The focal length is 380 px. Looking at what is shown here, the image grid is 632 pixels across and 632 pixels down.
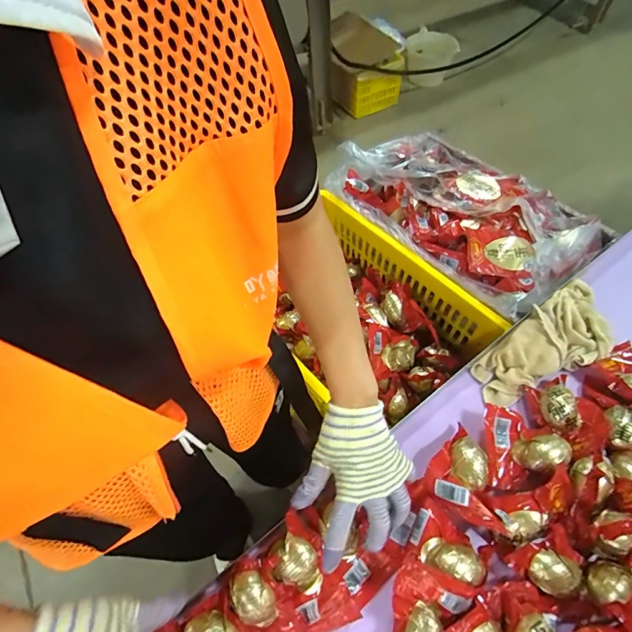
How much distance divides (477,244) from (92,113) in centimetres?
62.1

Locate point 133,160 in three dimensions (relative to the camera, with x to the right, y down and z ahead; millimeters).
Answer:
(-84, -73, 178)

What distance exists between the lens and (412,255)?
663 mm

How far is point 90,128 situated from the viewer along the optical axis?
0.534 feet

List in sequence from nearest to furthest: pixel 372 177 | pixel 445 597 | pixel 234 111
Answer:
pixel 234 111 < pixel 445 597 < pixel 372 177

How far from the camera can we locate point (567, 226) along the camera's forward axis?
24.55 inches

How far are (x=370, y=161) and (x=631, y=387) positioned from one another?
21.84 inches

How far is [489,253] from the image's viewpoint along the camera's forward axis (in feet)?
2.179

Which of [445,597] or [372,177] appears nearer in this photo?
[445,597]

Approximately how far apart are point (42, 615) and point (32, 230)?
30.1 cm

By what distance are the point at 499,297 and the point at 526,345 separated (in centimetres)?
10.7

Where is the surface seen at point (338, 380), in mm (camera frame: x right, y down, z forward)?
(25, 68, 403)

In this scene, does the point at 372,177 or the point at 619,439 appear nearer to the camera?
the point at 619,439

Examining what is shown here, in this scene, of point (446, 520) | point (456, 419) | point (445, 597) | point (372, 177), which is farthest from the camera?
point (372, 177)

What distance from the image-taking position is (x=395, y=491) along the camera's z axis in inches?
15.78

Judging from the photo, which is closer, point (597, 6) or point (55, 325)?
point (55, 325)

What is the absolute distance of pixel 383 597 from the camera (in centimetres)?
41.2

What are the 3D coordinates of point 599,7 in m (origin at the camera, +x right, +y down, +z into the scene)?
(1.380, -1.501, 1.738)

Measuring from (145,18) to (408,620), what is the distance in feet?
1.653

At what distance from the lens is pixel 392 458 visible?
41.8cm

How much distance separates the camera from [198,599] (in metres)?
0.420

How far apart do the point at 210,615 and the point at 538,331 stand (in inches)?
20.41

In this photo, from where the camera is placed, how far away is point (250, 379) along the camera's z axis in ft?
1.317
